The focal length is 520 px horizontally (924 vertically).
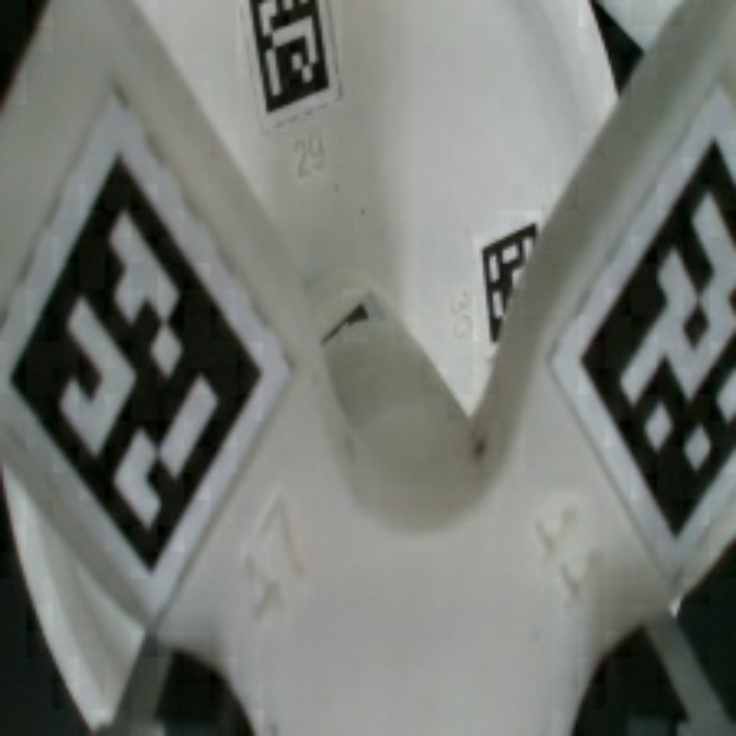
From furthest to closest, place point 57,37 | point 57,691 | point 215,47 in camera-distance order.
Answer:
point 57,691, point 215,47, point 57,37

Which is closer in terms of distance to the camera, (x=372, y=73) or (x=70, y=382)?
(x=70, y=382)

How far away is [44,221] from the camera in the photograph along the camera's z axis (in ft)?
0.146

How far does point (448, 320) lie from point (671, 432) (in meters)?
0.095

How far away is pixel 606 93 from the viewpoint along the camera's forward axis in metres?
0.136

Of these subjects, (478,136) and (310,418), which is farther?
(478,136)

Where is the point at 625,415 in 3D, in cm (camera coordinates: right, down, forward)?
(2.5, 0.3, 5.1)

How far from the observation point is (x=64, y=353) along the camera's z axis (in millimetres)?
47

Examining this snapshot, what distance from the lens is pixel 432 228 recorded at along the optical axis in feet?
0.464

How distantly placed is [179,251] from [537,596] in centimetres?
4.1

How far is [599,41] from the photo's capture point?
0.143 meters

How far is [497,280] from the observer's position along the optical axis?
5.69 inches

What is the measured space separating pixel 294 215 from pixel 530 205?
6.4cm

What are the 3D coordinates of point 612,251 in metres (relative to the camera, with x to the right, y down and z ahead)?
(0.022, -0.006, 0.048)

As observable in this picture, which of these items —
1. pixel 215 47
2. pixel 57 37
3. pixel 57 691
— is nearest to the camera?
pixel 57 37

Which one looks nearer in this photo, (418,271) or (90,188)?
(90,188)

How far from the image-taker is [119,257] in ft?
0.150

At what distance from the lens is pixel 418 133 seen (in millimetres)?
137

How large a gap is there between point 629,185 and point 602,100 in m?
0.098

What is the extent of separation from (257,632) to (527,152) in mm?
111

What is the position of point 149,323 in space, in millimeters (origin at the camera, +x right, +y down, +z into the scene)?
(-20, -2, 47)

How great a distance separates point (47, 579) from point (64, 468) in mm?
111

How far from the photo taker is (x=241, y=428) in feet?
0.164
